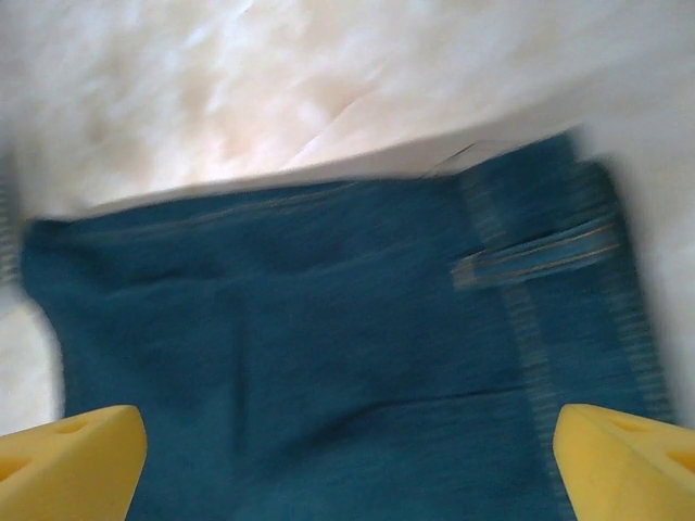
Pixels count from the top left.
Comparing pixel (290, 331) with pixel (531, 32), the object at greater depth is pixel (290, 331).
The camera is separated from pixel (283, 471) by twenty-five centimetres.
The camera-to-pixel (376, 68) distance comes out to twenty-four centimetres.
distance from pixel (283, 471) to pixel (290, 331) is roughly eight centimetres
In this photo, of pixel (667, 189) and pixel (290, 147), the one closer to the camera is pixel (667, 189).
